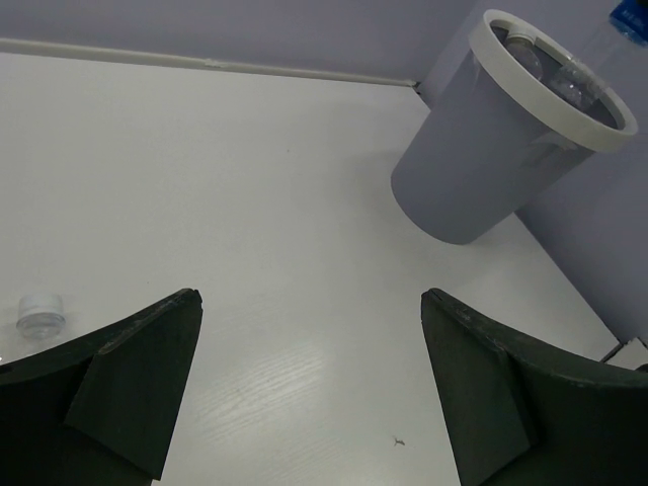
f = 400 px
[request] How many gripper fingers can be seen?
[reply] Two fingers.
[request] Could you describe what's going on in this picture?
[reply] A pair of dark gripper fingers reaches in from the bottom over a smooth white surface. A grey bin with a pale rim stands in the upper right with clear plastic bottles in it, and the top of another clear plastic item shows at the left edge. Plain greyish-purple walls rise behind the surface.
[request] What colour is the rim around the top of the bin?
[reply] The rim is off-white.
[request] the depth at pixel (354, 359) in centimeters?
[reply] 45.6
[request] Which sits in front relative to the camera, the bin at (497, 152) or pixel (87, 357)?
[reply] pixel (87, 357)
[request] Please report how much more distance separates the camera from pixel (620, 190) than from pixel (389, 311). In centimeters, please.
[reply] 18.5
